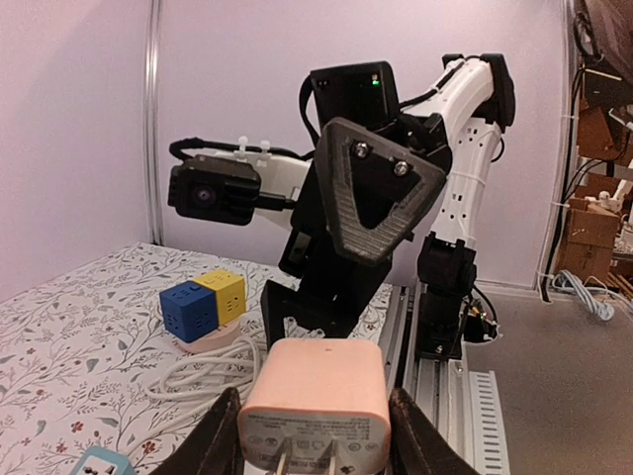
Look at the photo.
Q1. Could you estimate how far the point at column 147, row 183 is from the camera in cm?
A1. 88.5 cm

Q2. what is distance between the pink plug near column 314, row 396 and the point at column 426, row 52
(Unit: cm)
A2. 69.9 cm

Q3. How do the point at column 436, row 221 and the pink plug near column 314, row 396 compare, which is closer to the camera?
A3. The pink plug near column 314, row 396

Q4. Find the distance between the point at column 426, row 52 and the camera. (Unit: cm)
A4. 59.9 cm

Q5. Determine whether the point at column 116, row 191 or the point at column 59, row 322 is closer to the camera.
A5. The point at column 59, row 322

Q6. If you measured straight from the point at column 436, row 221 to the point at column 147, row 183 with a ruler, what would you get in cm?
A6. 78.6 cm

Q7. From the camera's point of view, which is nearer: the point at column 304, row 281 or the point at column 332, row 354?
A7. The point at column 332, row 354

